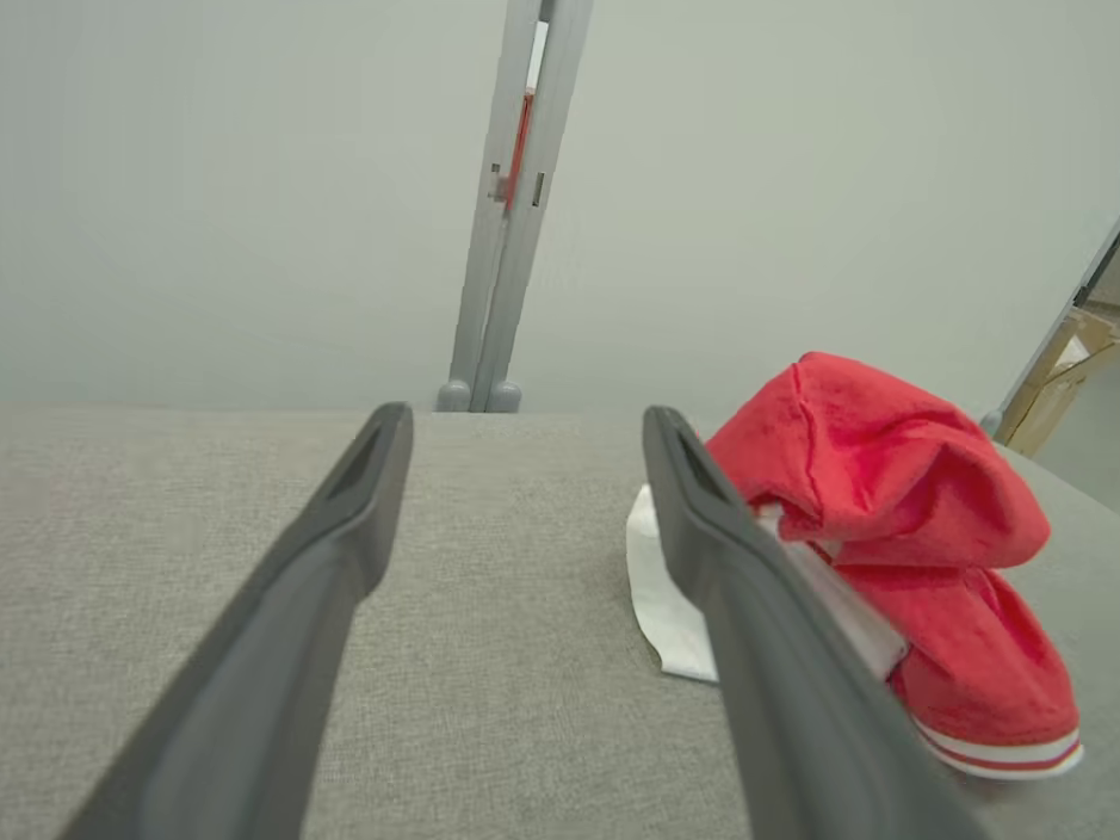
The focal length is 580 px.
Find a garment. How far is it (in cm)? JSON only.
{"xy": [890, 555], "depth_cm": 23.6}
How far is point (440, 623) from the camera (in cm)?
25.3
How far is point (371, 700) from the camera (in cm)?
21.7
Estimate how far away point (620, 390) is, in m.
0.808
